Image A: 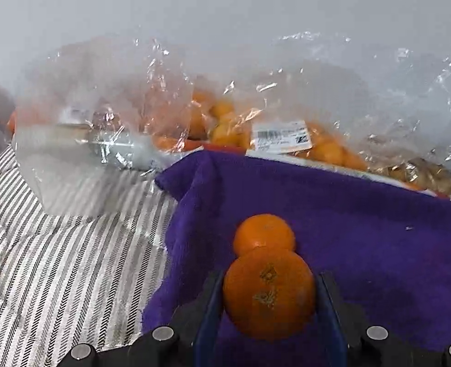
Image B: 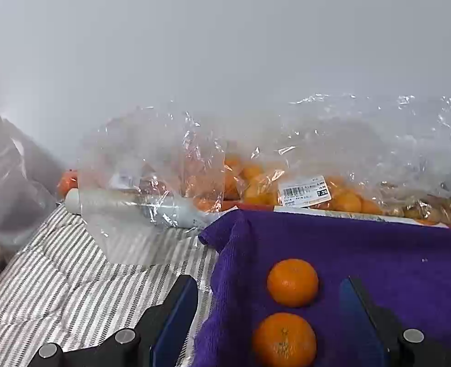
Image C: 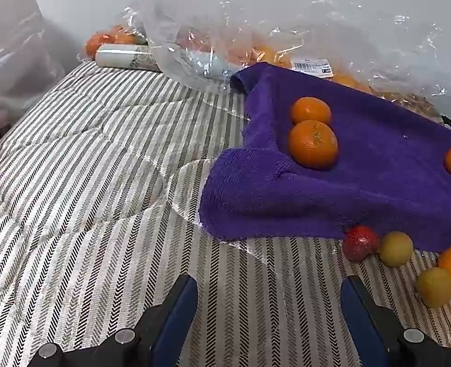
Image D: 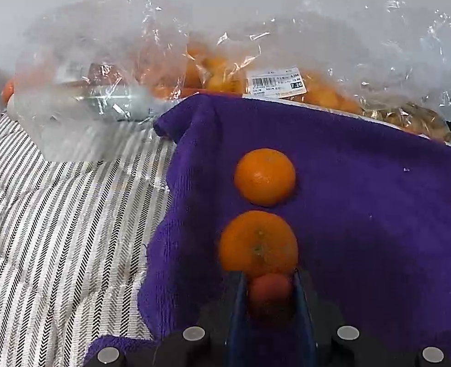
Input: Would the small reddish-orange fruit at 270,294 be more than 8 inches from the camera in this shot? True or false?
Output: False
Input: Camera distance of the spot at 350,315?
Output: 5.1 inches
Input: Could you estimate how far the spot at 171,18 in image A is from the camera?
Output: 11.8 inches
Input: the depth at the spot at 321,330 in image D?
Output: 2.9 inches
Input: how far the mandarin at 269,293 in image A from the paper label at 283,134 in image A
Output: 8.3 inches
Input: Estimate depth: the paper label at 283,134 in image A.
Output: 11.1 inches
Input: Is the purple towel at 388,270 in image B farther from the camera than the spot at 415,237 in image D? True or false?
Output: True
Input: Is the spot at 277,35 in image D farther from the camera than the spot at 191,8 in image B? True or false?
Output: False
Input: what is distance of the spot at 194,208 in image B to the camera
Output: 11.0 inches
